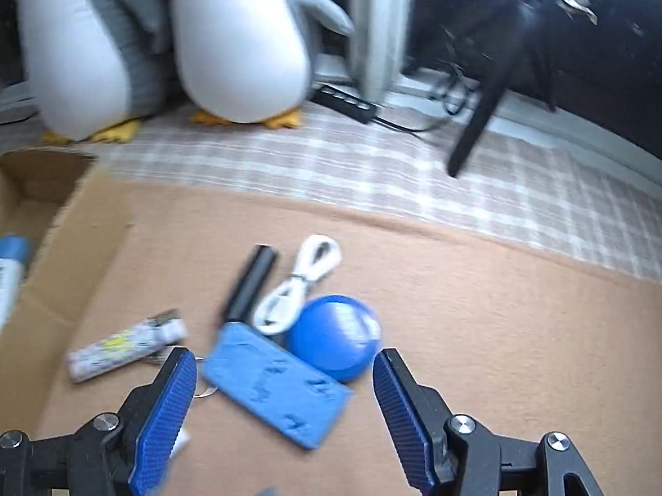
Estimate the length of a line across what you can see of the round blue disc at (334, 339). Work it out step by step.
Actual size: about 4.4 cm
Endpoints: (316, 368), (359, 301)
Size in the image = sqrt((359 - 316)^2 + (368 - 301)^2) = 80 px
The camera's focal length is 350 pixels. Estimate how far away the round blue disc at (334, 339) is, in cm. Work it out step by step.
Depth = focal length * actual size / size in the image = 350 * 4.4 / 80 = 19.3 cm
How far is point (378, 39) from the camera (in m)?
0.257
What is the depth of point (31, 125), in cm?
37.9
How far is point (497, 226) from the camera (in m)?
0.232
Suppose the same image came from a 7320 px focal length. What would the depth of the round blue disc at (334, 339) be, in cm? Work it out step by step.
Depth = focal length * actual size / size in the image = 7320 * 4.4 / 80 = 402.6 cm
